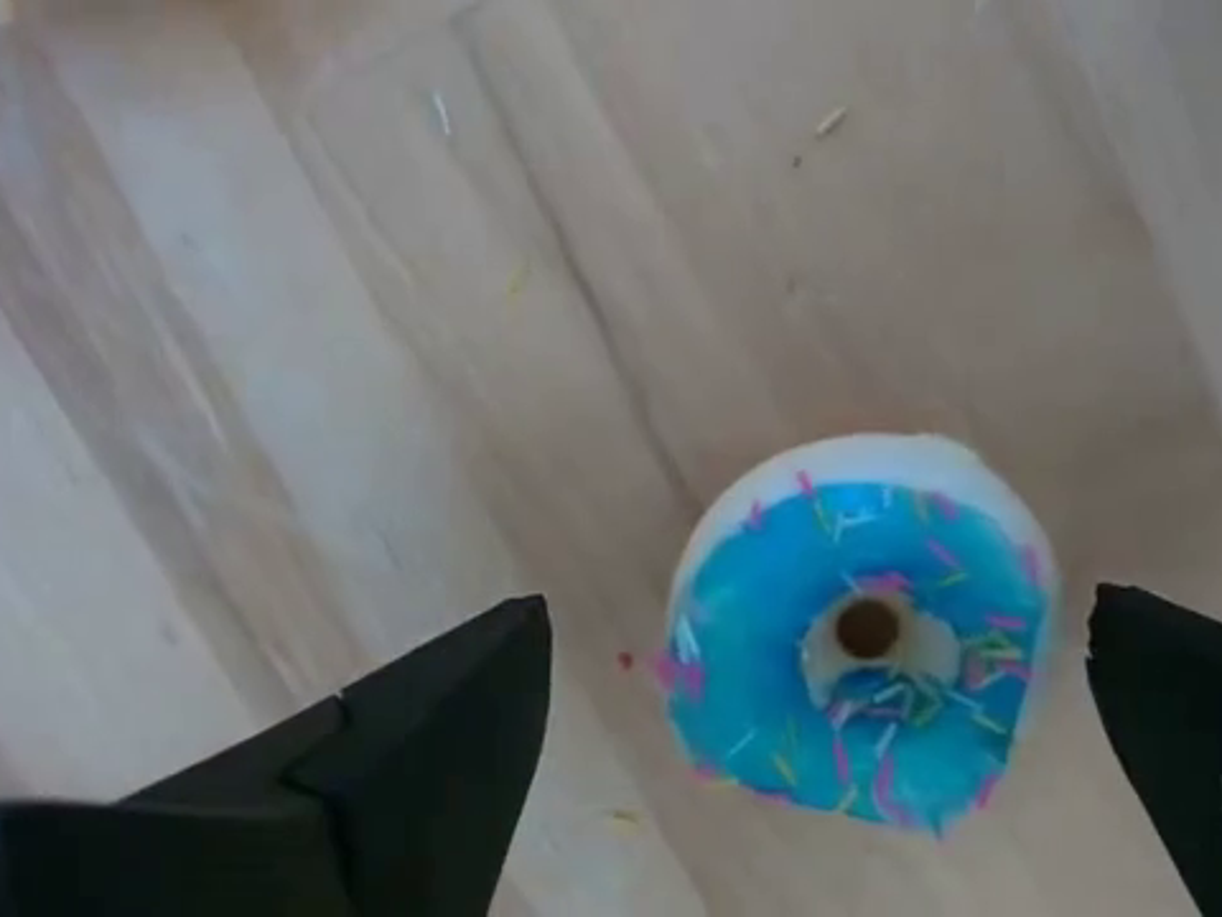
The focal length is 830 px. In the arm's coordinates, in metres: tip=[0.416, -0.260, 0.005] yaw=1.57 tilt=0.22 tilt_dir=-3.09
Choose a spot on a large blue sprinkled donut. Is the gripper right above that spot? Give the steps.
Large blue sprinkled donut: at (808, 559)
Going straight down, the gripper lands at: (813, 610)
Error right in the image ≈ -0.002 m
Error up in the image ≈ 0.010 m
Image right, in the arm's axes = (cos(yaw), sin(yaw)) = (cos(1.57), sin(1.57)) = (0.001, 1.000)
Image up, in the arm's axes = (-sin(yaw), cos(yaw)) = (-1.000, 0.001)
Move = error right * image right + error up * image up = -0.002 * (0.001, 1.000) + 0.010 * (-1.000, 0.001) = (-0.010, -0.002) m
Goal = tip + move = (0.416, -0.260) + (-0.010, -0.002) = (0.406, -0.262) m
Distance to move = sqrt((-0.010)^2 + (-0.002)^2) = 0.010 m
Lined up (within 0.02 m)? 0.010 < 0.02, so yes
